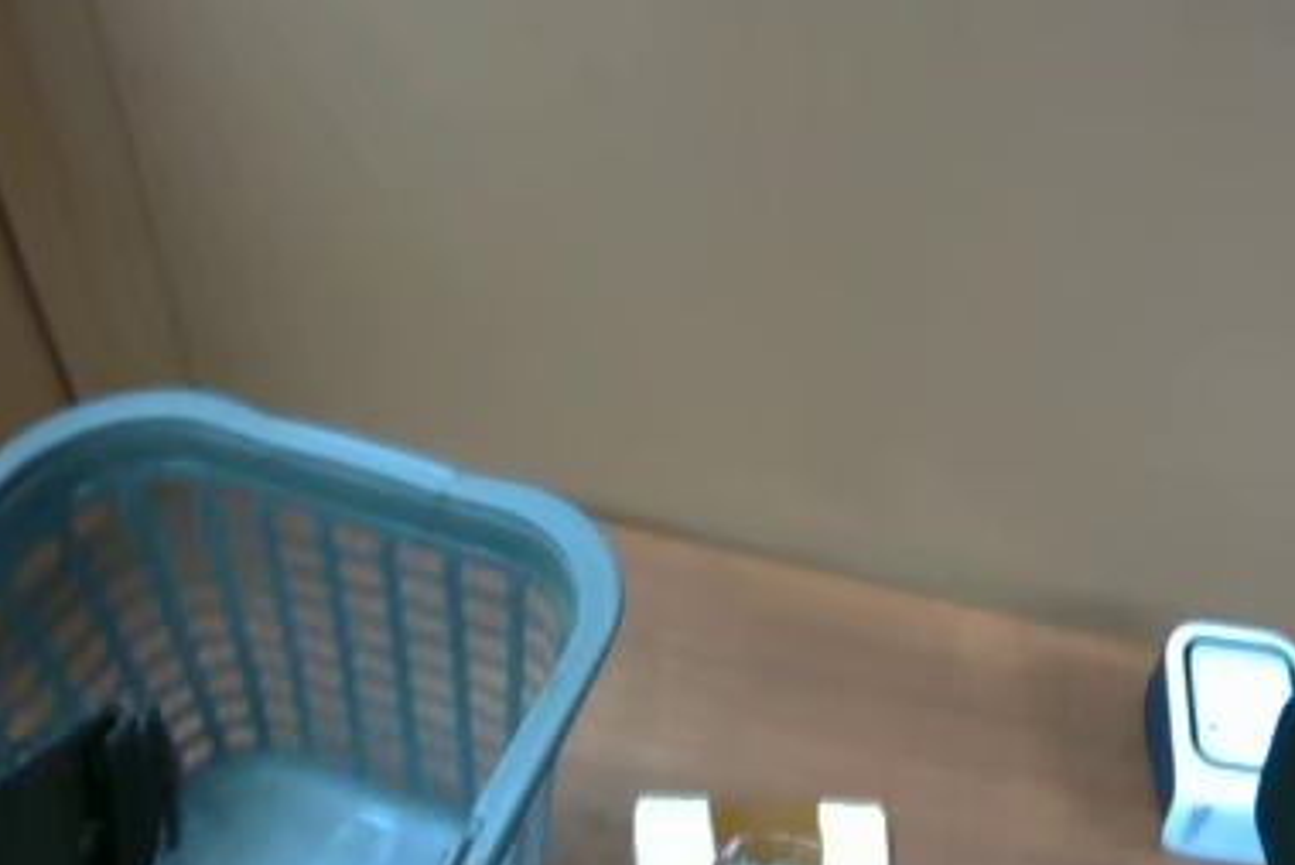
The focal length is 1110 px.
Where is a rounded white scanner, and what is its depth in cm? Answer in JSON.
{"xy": [1228, 678], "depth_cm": 68.8}
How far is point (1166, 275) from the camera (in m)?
0.657
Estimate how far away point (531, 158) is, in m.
0.725
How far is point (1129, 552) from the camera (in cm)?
78.4
